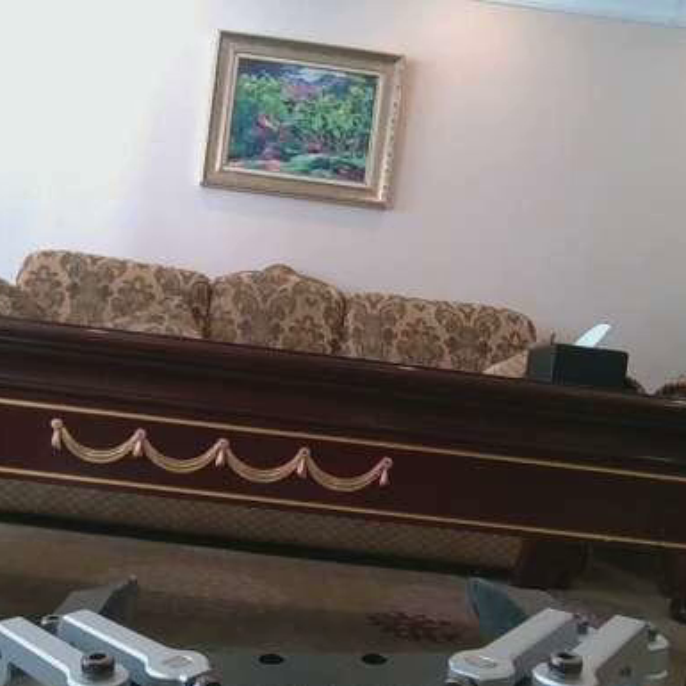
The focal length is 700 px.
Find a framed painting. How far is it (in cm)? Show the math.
Location: (302, 120)
Edge pixels: (211, 108), (397, 131)
Span in pixels = √((397 − 211)² + (131 − 108)²) = 187 px
Real span ≈ 80.4 cm
Distance = focal length × real span / span in pixels = 700 × 80.4 / 187 = 301.0 cm
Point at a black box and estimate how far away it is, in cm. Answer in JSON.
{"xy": [578, 362], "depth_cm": 111.5}
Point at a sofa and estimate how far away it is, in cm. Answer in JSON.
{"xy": [246, 312], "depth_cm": 271.9}
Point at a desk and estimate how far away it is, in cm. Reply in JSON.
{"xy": [246, 382], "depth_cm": 91.7}
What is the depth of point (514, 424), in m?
0.928
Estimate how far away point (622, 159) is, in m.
3.017
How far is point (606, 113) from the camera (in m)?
3.012
